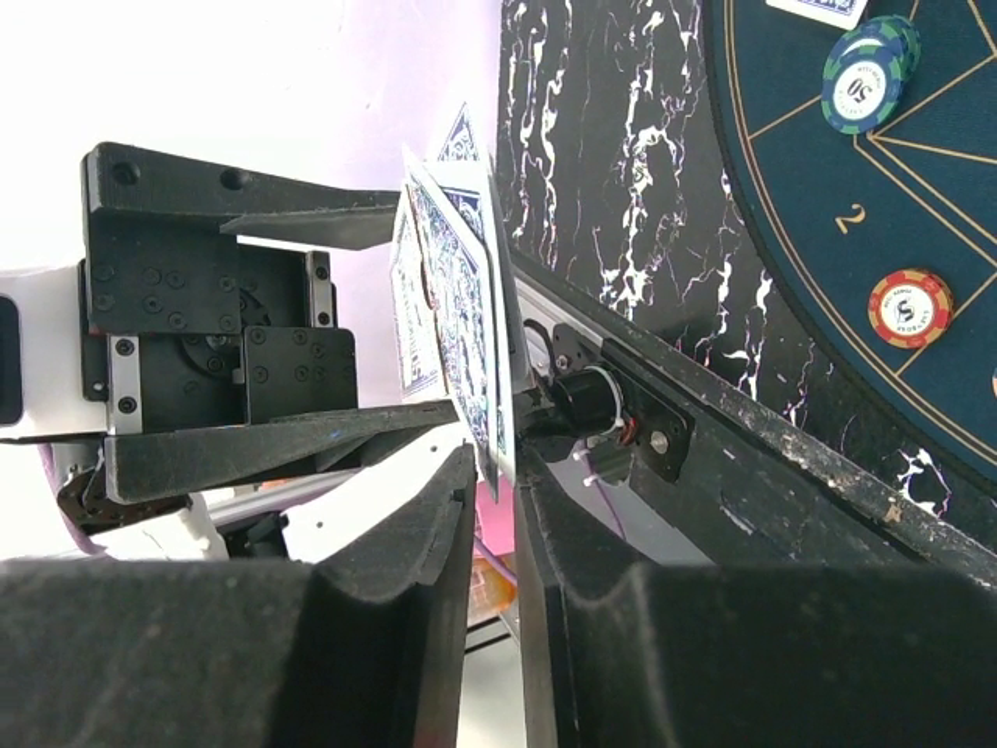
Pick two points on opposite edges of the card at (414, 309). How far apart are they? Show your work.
True span ≈ 7.0 cm
Opposite edges: (403, 192), (424, 400)
Apparent span = √((424 - 403)² + (400 - 192)²) = 209 px
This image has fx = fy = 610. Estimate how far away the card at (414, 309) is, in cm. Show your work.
Distance from the camera = focal length × true span / apparent span = 610 × 7.0 / 209 = 20.4 cm
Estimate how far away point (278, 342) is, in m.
0.239
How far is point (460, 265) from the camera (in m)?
0.142
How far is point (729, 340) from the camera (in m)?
0.440
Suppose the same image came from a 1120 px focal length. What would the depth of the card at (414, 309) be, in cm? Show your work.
Distance from the camera = focal length × true span / apparent span = 1120 × 7.0 / 209 = 37.5 cm
